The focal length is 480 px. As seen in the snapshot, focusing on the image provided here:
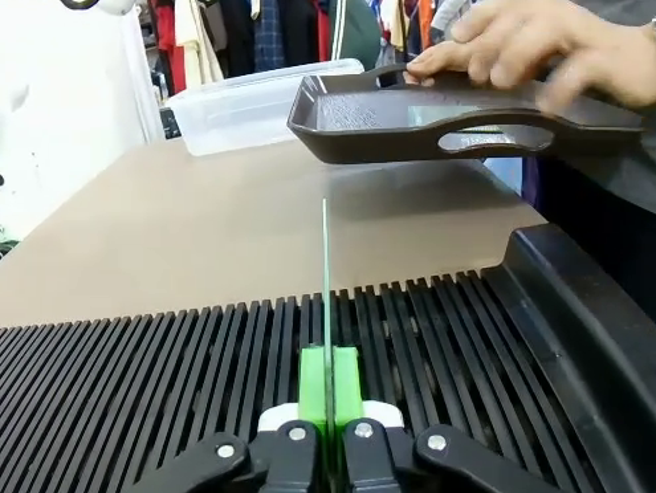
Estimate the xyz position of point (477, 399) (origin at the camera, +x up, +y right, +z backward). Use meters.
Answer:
(-0.067, 0.066, -0.197)

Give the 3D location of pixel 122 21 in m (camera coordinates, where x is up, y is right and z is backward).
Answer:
(1.043, -0.952, -1.913)

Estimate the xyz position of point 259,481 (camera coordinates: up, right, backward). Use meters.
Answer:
(-0.054, -0.016, -0.100)

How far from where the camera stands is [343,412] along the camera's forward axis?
0.125 metres

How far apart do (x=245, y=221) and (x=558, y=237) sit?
0.961 ft

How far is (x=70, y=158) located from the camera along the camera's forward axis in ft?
6.044

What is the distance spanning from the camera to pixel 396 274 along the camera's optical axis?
320 mm

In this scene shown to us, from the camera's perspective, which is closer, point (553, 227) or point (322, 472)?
point (322, 472)

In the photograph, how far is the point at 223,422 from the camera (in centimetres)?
20.7

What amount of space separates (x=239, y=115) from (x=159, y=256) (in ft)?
1.259

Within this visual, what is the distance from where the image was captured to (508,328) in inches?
9.16

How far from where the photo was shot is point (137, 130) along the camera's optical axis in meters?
1.994

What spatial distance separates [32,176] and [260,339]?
0.848 metres

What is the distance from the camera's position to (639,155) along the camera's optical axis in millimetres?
371

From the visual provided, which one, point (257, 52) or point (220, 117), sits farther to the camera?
point (257, 52)

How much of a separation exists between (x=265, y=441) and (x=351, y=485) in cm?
2.6

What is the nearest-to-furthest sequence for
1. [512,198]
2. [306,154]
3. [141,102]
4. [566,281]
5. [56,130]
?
[566,281] → [512,198] → [306,154] → [56,130] → [141,102]

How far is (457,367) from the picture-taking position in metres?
0.214

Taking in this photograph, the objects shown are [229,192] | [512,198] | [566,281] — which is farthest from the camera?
[229,192]

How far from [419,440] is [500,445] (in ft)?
0.264

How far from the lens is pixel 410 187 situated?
1.548ft

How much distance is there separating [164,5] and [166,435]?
214.4 centimetres

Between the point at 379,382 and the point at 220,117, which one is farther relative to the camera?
the point at 220,117
